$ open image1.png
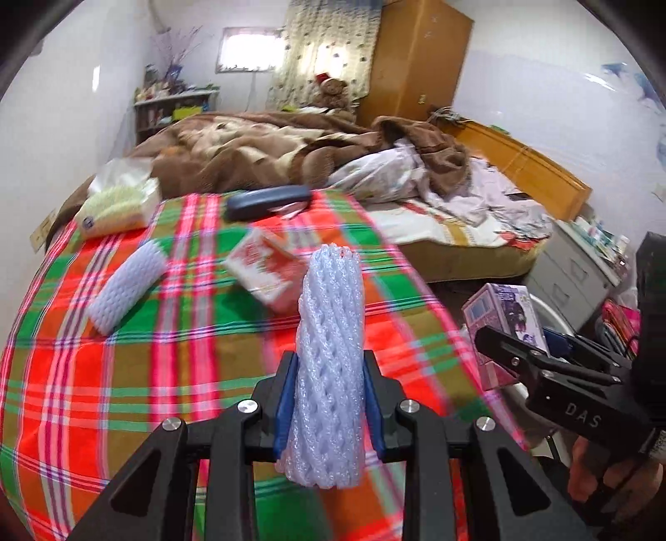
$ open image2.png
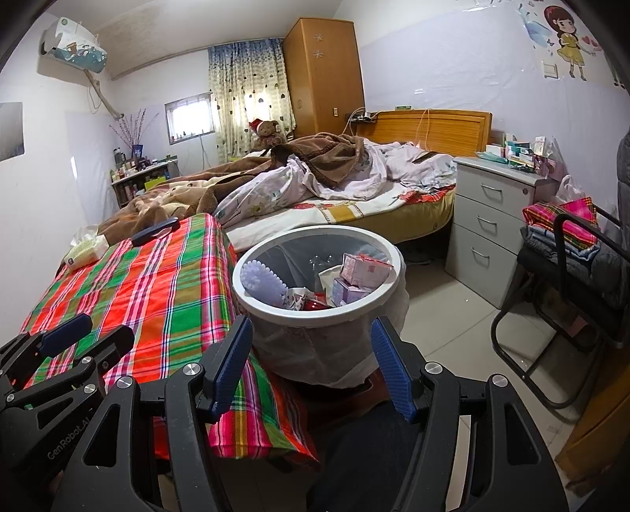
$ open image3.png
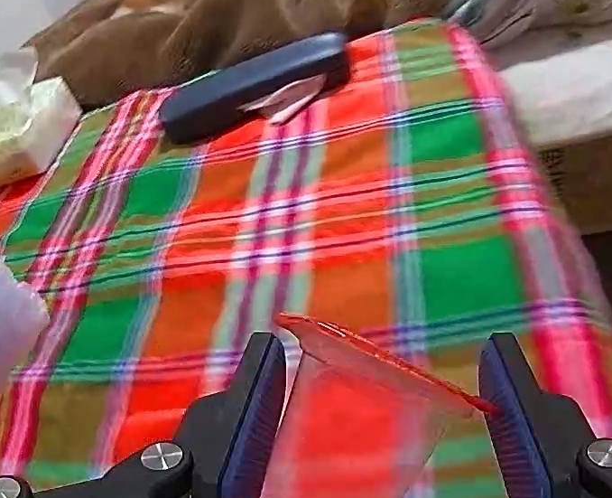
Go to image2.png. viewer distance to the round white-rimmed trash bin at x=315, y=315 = 9.8 in
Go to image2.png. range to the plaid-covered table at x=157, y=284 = 13.7 in
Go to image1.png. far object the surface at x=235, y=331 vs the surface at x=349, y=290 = The surface at x=235, y=331
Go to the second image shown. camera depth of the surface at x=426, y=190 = 38.6 in
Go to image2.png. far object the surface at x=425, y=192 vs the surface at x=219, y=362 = The surface at x=425, y=192
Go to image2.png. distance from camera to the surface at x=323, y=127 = 80.4 in
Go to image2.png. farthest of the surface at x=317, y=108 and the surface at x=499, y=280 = The surface at x=317, y=108
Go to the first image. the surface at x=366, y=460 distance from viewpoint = 6.3 in
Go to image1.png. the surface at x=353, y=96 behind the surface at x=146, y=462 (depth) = 78.8 in
